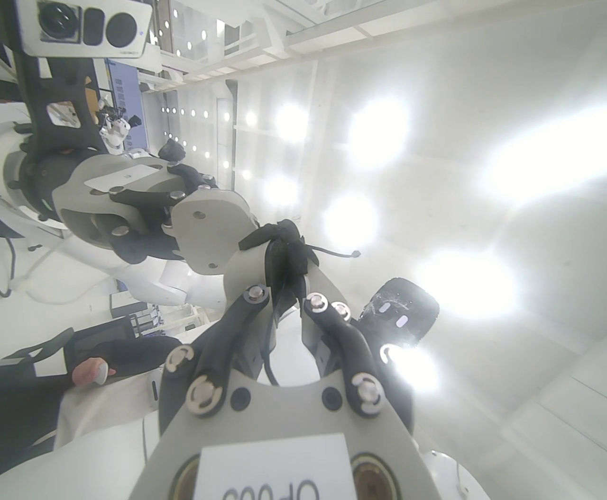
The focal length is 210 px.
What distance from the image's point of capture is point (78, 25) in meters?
0.097

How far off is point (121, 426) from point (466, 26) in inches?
192.33

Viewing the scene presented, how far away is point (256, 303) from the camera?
0.085 metres

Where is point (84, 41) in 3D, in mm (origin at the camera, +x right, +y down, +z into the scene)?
(-100, -100, 102)

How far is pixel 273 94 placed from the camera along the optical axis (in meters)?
4.821

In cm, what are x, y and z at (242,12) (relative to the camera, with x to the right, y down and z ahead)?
(-93.6, -443.1, 397.1)

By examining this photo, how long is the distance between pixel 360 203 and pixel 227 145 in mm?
4059

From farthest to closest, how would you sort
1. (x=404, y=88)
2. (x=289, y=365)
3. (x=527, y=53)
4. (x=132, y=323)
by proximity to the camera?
(x=404, y=88)
(x=527, y=53)
(x=132, y=323)
(x=289, y=365)

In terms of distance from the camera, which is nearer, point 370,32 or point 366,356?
point 366,356

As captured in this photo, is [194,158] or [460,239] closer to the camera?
[460,239]

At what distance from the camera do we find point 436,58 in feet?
10.216

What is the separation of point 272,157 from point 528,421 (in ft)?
22.689

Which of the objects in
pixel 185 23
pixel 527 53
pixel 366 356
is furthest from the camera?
pixel 185 23

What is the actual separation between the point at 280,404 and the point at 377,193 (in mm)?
4442

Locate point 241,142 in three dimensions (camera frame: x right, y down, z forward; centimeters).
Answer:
(-135.6, -281.9, 563.8)

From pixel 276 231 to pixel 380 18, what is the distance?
4.823 m

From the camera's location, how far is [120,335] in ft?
4.032

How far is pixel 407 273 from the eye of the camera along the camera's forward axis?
13.423 feet

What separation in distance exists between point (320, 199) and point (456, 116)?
2579mm

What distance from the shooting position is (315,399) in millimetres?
62

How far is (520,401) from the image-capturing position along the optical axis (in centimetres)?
348.6

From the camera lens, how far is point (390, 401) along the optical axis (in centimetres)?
6.5
